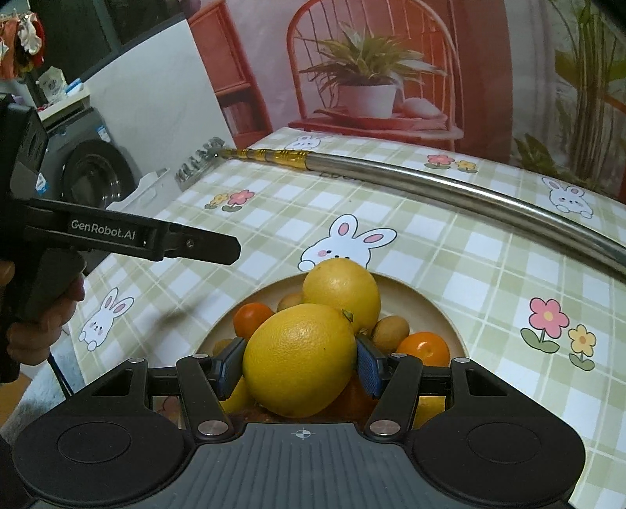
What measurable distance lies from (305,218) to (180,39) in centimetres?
123.0

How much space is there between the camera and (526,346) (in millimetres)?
165

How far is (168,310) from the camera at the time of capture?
0.967 feet

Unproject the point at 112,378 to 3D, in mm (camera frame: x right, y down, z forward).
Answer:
(-57, 32, 71)

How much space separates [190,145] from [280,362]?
4.684 ft

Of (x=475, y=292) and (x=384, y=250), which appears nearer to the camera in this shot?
(x=475, y=292)

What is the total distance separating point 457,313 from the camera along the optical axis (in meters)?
0.205

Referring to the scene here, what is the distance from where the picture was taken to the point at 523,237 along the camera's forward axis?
0.762 ft

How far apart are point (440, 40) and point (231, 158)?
1.620 feet

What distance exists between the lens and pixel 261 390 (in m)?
0.114

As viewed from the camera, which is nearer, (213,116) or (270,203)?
(270,203)

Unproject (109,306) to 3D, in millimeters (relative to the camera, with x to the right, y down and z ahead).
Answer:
(-256, 44, 330)

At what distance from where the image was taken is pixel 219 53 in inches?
25.71

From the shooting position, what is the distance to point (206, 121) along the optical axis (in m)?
1.176

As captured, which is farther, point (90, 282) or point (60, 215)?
point (90, 282)

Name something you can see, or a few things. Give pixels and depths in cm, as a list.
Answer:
- round cream-coloured bowl (427,304): 19.0 cm
- large round yellow grapefruit (299,358): 11.2 cm

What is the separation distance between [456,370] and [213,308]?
9.46 inches

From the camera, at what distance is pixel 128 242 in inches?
5.36
